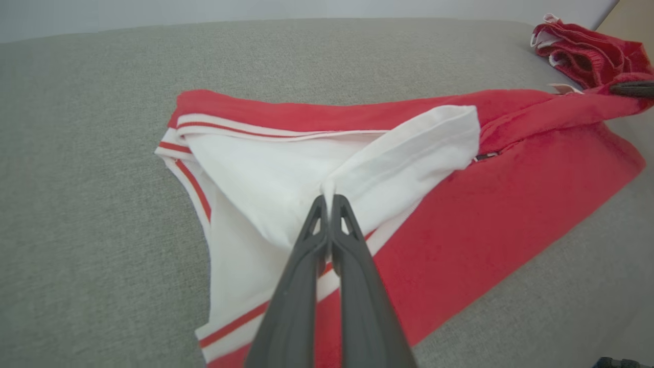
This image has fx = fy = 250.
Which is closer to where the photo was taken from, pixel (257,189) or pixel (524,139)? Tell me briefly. Pixel (257,189), it seems.
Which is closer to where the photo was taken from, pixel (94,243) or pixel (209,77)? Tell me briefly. Pixel (94,243), it seems.
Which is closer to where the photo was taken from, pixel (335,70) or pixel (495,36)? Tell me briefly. Pixel (335,70), it seems.
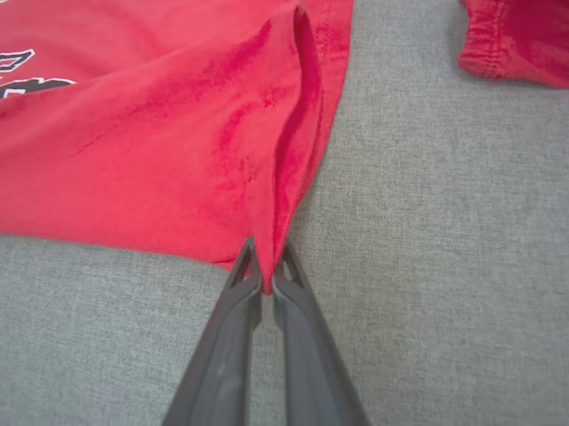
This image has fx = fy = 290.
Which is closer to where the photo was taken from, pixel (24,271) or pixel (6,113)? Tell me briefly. Pixel (24,271), it seems.
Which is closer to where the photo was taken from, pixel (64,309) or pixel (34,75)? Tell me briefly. Pixel (64,309), it seems.
